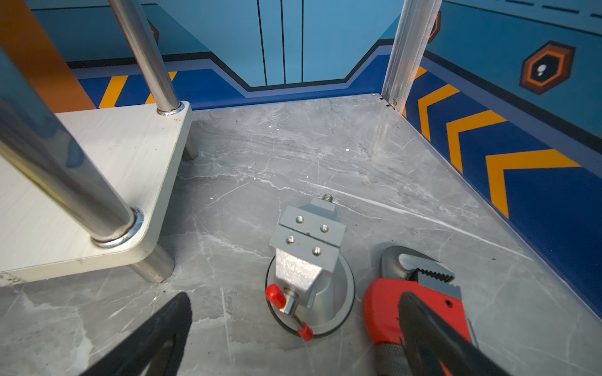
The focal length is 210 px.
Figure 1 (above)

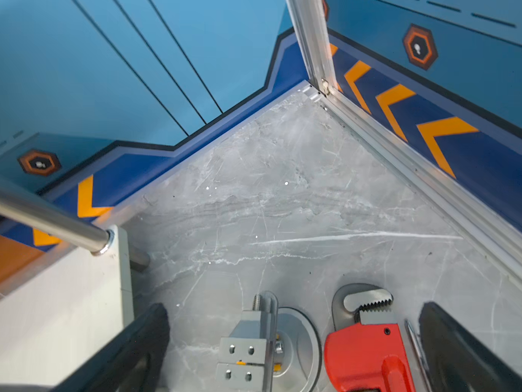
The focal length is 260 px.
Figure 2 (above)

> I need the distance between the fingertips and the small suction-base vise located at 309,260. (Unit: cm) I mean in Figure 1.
2.0 centimetres
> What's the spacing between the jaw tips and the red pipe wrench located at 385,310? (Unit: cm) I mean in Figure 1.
8.8 centimetres
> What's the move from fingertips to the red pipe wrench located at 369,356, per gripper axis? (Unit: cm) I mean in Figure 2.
right by 6.2 centimetres, down by 12.7 centimetres, forward by 5.7 centimetres
